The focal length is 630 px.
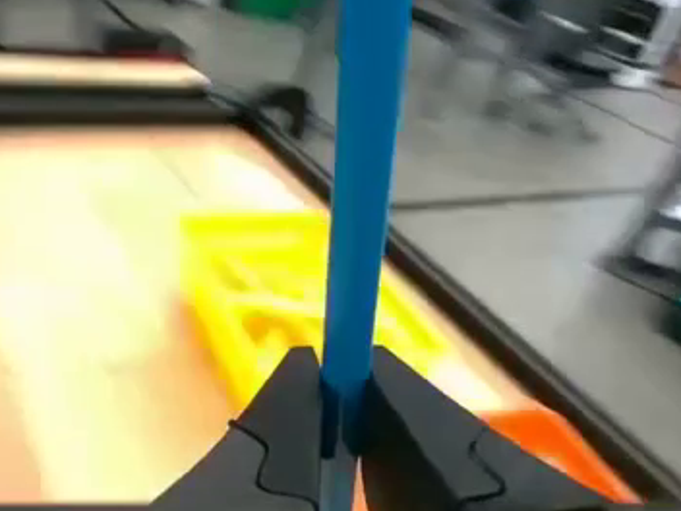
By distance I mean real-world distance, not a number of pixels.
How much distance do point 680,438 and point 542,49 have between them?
2.88 m

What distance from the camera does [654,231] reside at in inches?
108.79

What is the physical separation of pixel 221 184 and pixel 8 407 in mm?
305

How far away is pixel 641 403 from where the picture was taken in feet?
6.50

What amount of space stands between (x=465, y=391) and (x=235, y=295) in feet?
0.53

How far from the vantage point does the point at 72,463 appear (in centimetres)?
28.1

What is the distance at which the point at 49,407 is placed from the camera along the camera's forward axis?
30.3 cm

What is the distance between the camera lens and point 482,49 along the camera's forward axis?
3956 mm

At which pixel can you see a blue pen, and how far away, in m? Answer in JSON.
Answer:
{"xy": [368, 130], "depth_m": 0.074}

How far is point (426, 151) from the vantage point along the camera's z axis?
3.37m

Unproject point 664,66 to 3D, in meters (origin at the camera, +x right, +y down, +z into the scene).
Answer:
(2.038, -1.194, 4.168)

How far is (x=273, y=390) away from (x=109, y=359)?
0.29 metres

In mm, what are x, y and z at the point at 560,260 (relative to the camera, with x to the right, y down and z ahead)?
(903, 22, 2691)

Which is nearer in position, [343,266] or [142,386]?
[343,266]

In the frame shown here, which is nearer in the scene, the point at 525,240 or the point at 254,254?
the point at 254,254

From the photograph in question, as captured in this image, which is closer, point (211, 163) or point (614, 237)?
point (211, 163)

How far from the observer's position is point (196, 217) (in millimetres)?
387

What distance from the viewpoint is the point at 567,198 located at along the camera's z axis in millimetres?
3339
